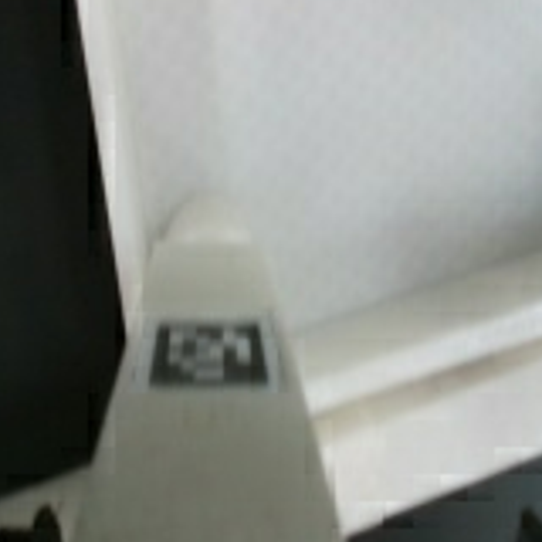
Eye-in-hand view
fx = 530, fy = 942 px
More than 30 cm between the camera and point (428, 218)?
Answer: No.
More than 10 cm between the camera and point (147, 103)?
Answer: Yes.
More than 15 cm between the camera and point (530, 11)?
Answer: Yes.
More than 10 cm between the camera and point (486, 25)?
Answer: Yes.
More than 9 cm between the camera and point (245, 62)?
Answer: Yes.
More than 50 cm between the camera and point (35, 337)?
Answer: No.
